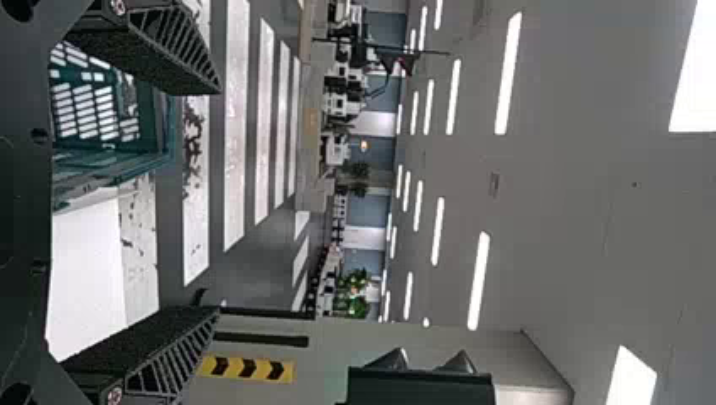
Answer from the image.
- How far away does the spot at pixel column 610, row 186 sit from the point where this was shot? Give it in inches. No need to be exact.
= 89
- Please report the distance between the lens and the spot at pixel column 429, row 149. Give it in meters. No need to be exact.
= 8.14
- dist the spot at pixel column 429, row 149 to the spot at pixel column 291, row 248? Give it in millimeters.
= 3751
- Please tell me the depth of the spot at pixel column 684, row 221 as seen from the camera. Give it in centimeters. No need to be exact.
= 171
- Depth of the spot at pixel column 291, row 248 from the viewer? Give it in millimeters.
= 6689
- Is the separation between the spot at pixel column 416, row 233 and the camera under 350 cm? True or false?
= false
